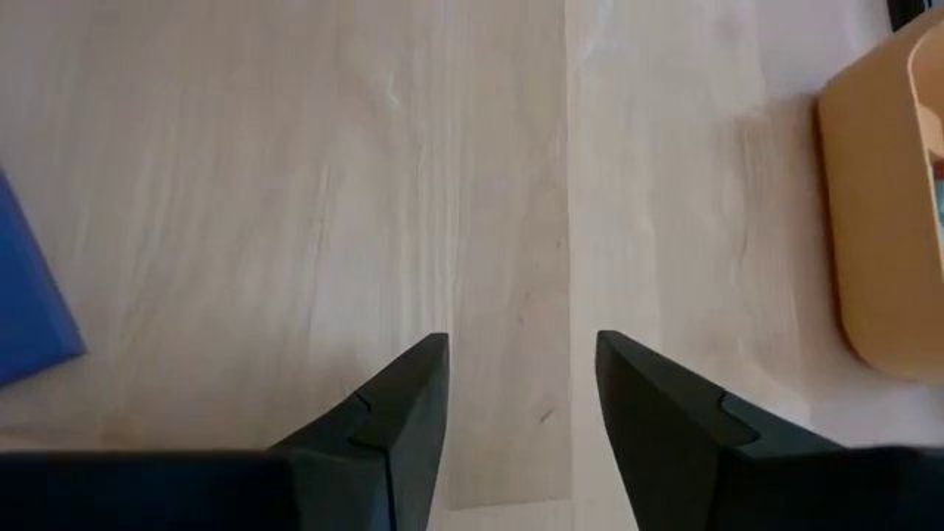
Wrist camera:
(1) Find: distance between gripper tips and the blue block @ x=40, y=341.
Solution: 0.110 metres.
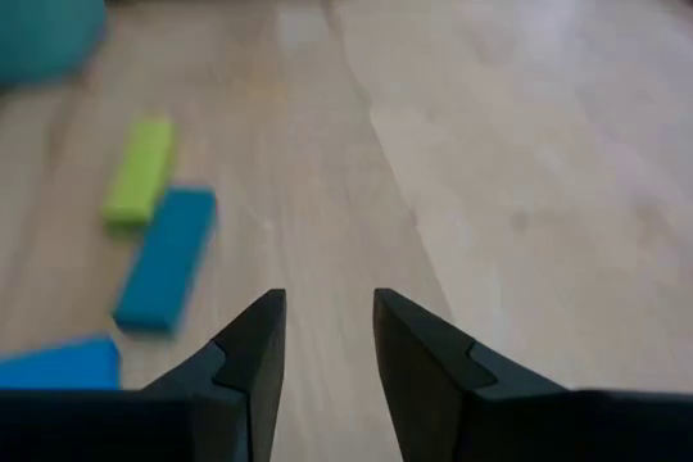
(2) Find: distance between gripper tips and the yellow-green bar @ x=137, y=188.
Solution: 0.138 metres.
